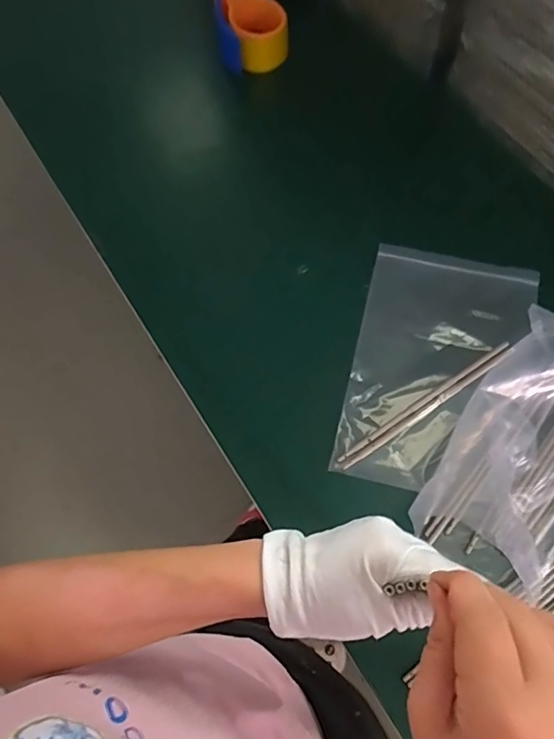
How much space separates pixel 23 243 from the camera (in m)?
1.569

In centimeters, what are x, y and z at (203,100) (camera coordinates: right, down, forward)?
(-15.2, -56.4, 110.2)

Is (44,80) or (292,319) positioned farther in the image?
(292,319)

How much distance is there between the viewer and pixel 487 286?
23.18 inches

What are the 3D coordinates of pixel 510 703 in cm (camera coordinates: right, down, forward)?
(8.3, 11.8, 16.4)

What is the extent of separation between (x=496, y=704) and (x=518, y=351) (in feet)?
1.440

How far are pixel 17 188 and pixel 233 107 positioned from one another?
74.8cm

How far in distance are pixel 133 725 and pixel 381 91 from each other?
103.5 centimetres

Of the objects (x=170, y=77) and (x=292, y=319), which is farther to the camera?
(x=292, y=319)

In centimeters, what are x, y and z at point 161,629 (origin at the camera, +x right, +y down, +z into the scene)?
(-6.8, 15.5, 29.2)

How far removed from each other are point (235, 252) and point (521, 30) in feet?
3.022

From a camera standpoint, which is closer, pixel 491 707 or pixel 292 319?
pixel 491 707

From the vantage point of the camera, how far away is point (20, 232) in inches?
61.30

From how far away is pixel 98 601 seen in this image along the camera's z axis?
0.927ft

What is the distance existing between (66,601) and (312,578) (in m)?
0.139

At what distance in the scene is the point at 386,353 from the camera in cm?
58.1

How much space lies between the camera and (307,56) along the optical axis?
960mm

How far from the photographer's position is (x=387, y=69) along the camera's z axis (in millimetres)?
926

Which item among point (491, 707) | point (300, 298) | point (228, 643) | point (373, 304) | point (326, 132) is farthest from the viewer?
point (300, 298)

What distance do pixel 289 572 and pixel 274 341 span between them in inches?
50.09

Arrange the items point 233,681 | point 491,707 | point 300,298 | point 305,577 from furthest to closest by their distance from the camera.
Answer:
point 300,298 > point 233,681 > point 305,577 > point 491,707

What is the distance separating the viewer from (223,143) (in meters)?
1.167

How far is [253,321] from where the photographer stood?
151.2cm
